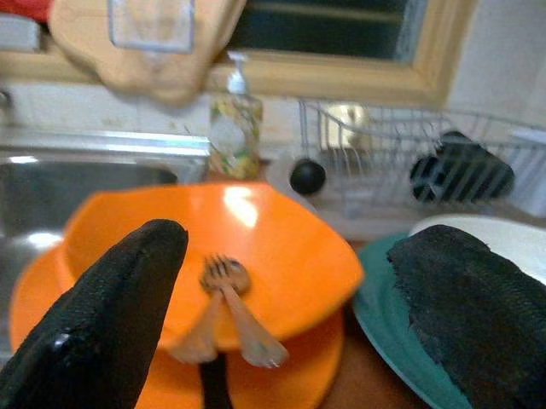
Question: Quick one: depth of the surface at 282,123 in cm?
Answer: 65.0 centimeters.

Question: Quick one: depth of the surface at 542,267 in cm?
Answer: 27.3 centimeters.

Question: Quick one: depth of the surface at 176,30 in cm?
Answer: 54.8 centimeters.

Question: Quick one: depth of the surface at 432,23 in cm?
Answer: 64.9 centimeters.

